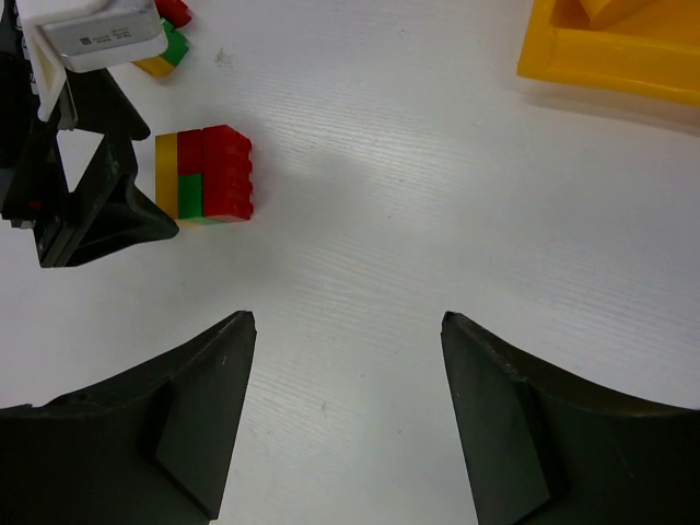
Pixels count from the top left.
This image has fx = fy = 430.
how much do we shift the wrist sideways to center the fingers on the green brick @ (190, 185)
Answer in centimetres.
11.0 cm left, more or less.
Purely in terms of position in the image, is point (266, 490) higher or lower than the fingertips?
Point (266, 490) is lower in the image.
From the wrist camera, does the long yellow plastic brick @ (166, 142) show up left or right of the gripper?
Left!
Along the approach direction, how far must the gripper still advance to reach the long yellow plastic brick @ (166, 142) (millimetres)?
184 mm forward.
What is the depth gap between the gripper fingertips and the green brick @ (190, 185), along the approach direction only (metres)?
Approximately 0.155 m.
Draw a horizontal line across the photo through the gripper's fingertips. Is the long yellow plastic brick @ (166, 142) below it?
No.
